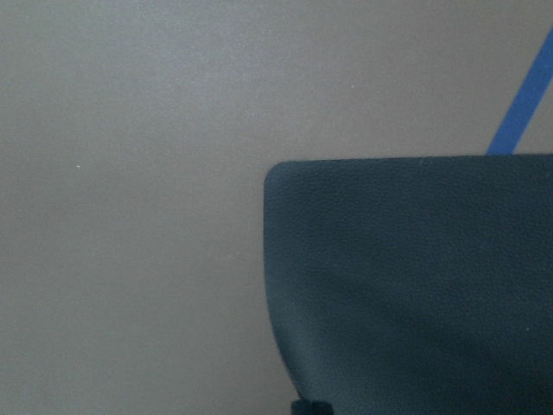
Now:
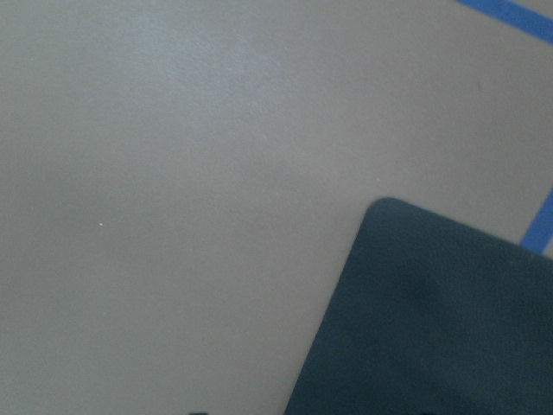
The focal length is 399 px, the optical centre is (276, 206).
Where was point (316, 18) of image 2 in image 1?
out of view
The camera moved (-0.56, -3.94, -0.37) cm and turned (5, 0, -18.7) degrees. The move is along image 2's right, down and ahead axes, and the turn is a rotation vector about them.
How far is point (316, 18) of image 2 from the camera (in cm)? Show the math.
Same point in image 1: out of view, so can't triangulate
Estimated depth ≈ 21.2 cm
